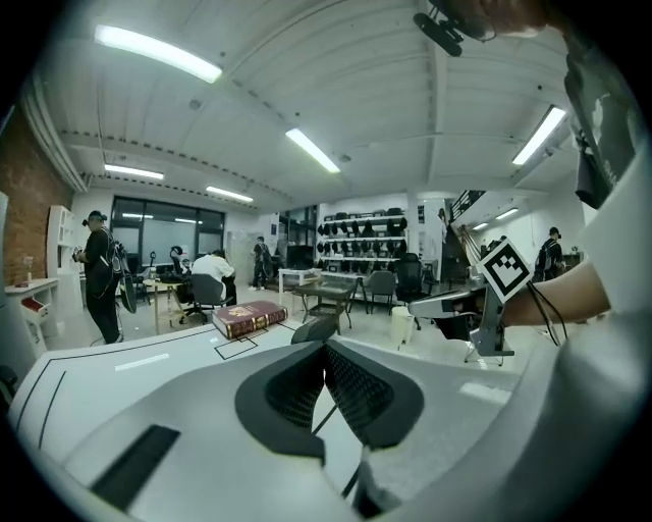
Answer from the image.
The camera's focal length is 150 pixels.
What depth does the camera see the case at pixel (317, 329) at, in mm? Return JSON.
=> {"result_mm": 374}
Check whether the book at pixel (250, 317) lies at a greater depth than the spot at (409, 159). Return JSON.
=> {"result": false}
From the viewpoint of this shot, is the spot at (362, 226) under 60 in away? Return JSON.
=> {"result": false}
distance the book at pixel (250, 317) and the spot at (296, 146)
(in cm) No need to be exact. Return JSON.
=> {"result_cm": 278}
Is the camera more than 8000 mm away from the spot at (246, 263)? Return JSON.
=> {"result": false}
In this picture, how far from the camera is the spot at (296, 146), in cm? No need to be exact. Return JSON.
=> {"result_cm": 221}
